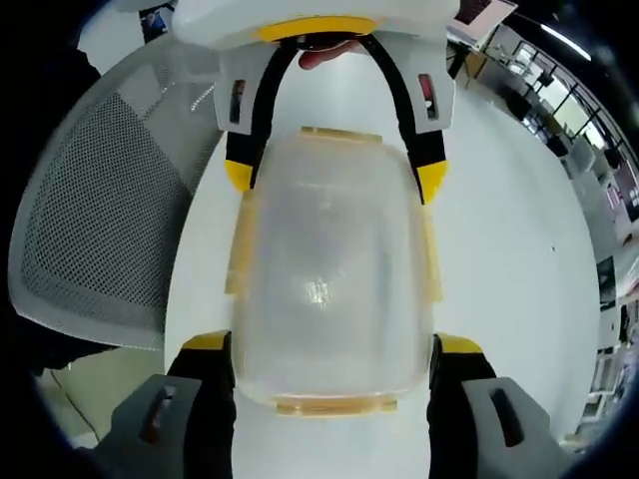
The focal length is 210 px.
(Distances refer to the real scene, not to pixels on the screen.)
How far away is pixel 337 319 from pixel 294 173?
13.6 cm

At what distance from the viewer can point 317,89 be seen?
28.2 cm

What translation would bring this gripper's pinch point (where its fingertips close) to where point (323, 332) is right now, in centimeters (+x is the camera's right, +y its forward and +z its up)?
(-1.4, 4.0, -2.0)

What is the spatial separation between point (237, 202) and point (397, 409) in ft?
0.830

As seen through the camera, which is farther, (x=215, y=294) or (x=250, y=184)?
(x=215, y=294)

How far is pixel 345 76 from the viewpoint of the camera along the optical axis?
1.024ft

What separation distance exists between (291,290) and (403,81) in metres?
0.166

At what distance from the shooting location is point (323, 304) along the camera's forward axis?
0.174 metres

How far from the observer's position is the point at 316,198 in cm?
19.3

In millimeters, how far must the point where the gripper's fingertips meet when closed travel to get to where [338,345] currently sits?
51

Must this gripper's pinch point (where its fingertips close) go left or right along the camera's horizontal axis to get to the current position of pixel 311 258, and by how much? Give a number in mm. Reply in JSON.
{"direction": "left", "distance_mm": 26}

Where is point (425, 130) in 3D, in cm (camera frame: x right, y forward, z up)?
(5.0, 8.9, 5.8)

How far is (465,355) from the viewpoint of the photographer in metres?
0.071

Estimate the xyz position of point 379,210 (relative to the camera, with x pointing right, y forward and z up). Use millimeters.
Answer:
(50, 196, 31)

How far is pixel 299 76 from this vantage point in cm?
29.8

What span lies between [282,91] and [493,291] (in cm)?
41.6

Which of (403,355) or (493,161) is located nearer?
(403,355)

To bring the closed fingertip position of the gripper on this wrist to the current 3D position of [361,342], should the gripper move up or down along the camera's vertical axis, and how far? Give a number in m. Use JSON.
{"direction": "down", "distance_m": 0.032}

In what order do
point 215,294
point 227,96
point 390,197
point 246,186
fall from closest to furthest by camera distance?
point 227,96 < point 246,186 < point 215,294 < point 390,197

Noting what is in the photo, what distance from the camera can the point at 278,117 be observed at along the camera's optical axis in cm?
24.6

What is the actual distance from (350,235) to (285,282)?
2.82 inches

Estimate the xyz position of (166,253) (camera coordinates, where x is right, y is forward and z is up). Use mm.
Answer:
(-178, 184, -12)

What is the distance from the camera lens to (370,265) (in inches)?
7.34

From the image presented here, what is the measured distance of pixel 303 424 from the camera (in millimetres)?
130

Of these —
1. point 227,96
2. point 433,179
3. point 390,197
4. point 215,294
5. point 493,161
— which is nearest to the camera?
point 227,96

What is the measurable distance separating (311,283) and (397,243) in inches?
3.48

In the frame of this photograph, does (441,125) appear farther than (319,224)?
No
